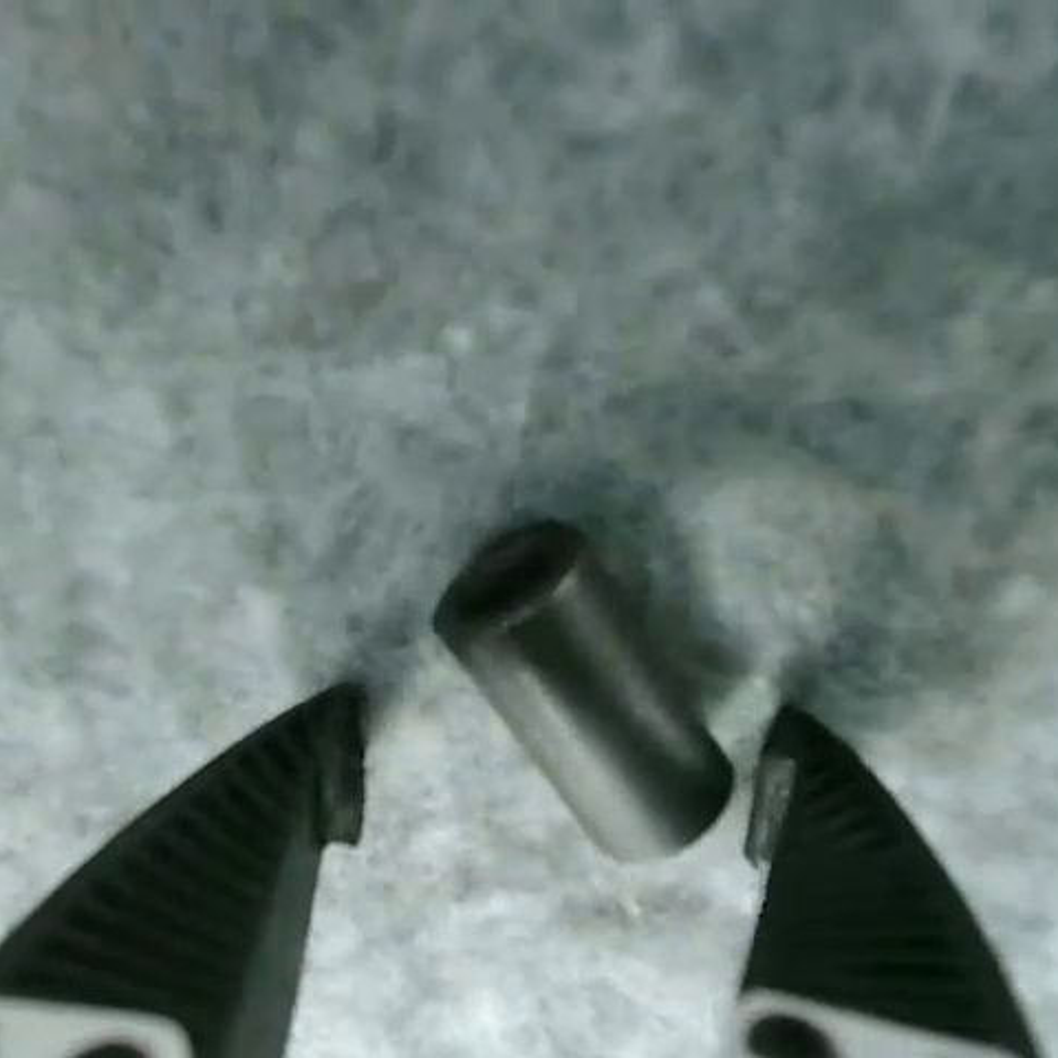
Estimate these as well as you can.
> how wide the dark metal cylindrical sleeve is in mm?
18 millimetres
> What distance is the dark metal cylindrical sleeve from the camera at in mm?
97 millimetres
> How long is the dark metal cylindrical sleeve in mm?
39 millimetres
